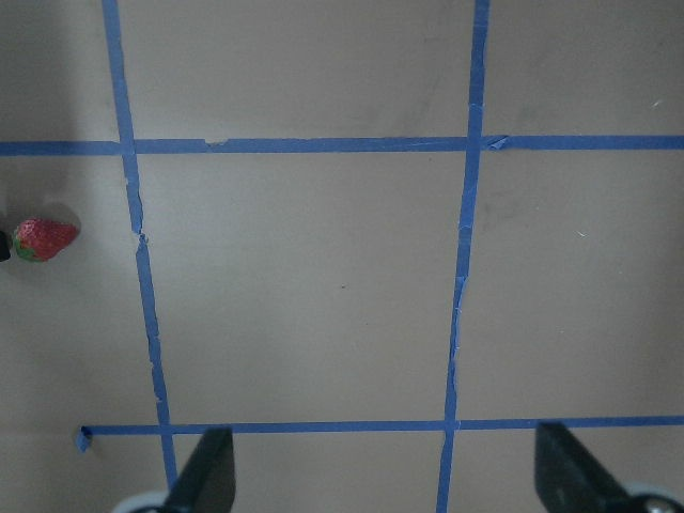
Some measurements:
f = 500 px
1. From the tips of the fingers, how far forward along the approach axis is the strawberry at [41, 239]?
about 184 millimetres
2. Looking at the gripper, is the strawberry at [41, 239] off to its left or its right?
left
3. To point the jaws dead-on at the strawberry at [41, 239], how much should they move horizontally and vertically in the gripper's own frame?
left by 222 millimetres, up by 51 millimetres
